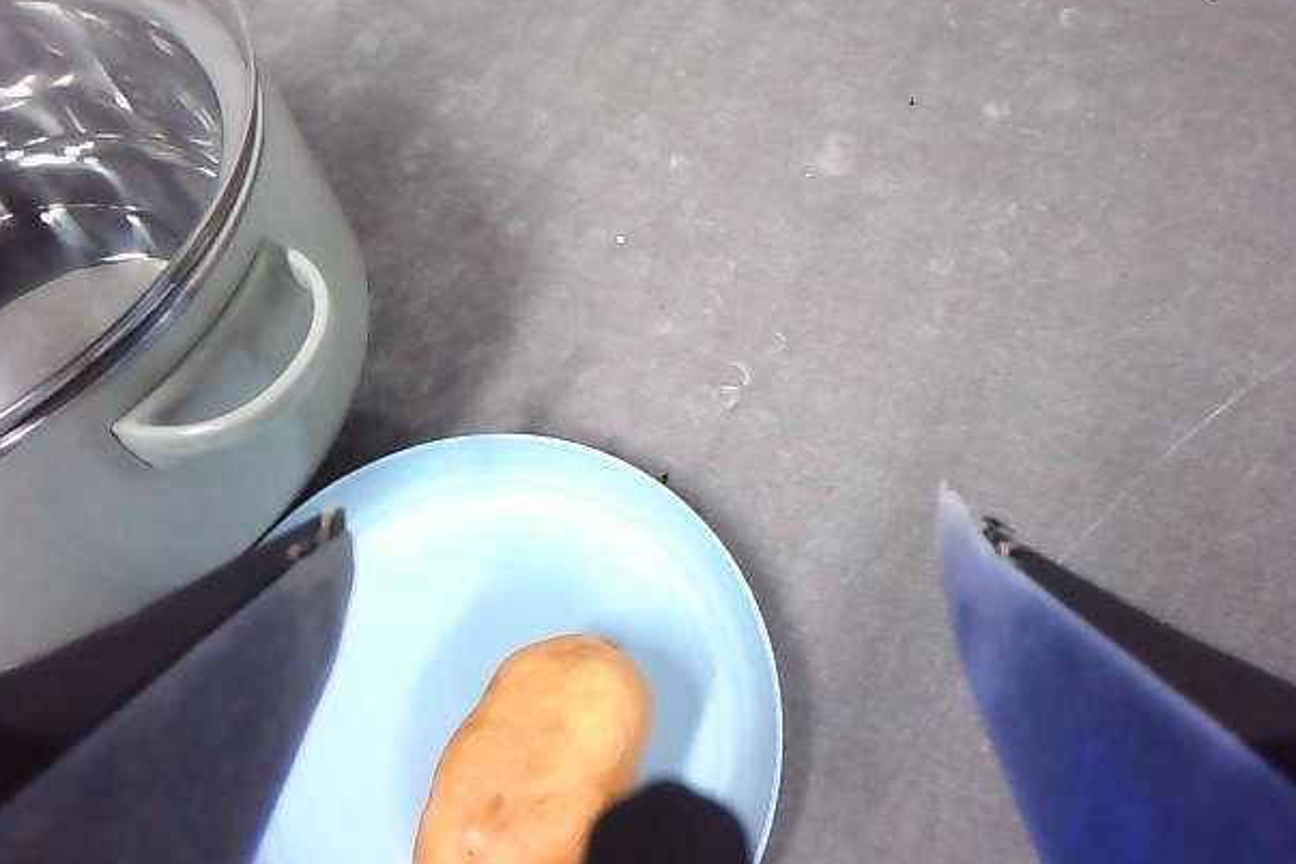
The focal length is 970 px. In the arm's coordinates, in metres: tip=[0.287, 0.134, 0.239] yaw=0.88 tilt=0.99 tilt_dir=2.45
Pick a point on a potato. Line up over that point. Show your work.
Potato: at (551, 742)
Where the gripper would land: (639, 825)
Gap right in the image ≈ -0.009 m
Gap up in the image ≈ -0.036 m (measured in the arm's xy plane; from this camera angle, the point appears above the landing spot)
Image right, in the arm's axes = (cos(yaw), sin(yaw)) = (cos(0.88), sin(0.88)) = (0.637, 0.771)
Image up, in the arm's axes = (-sin(yaw), cos(yaw)) = (-0.771, 0.637)
Move = gap right × image right + gap up × image up = -0.009 × (0.637, 0.771) + (-0.036) × (-0.771, 0.637) = (0.022, -0.030) m
Target = tip + move = (0.287, 0.134) + (0.022, -0.030) = (0.309, 0.104) m
Length of the move = √(0.022² + (-0.030)²) = 0.037 m
Lined up before the move (within 0.02 m)? 0.037 ≥ 0.02, so no
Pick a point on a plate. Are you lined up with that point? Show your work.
Plate: at (497, 544)
Where the gripper would land: (639, 825)
Gap right in the image ≈ -0.055 m
Gap up in the image ≈ 0.096 m
Image right, in the arm's axes = (cos(yaw), sin(yaw)) = (cos(0.88), sin(0.88)) = (0.637, 0.771)
Image up, in the arm's axes = (-sin(yaw), cos(yaw)) = (-0.771, 0.637)
Move = gap right × image right + gap up × image up = -0.055 × (0.637, 0.771) + 0.096 × (-0.771, 0.637) = (-0.109, 0.019) m
Target = tip + move = (0.287, 0.134) + (-0.109, 0.019) = (0.178, 0.153) m
Length of the move = √((-0.109)² + 0.019²) = 0.111 m
Lined up (within 0.02 m)? 0.111 ≥ 0.02, so no
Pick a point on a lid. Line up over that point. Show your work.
Lid: at (102, 91)
Where the gripper would land: (639, 825)
Gap right in the image ≈ -0.208 m
Gap up in the image ≈ 0.237 m
Image right, in the arm's axes = (cos(yaw), sin(yaw)) = (cos(0.88), sin(0.88)) = (0.637, 0.771)
Image up, in the arm's axes = (-sin(yaw), cos(yaw)) = (-0.771, 0.637)
Move = gap right × image right + gap up × image up = -0.208 × (0.637, 0.771) + 0.237 × (-0.771, 0.637) = (-0.315, -0.009) m
Target = tip + move = (0.287, 0.134) + (-0.315, -0.009) = (-0.028, 0.125) m
Length of the move = √((-0.315)² + (-0.009)²) = 0.315 m
Lined up before the move (within 0.02 m)? 0.315 ≥ 0.02, so no
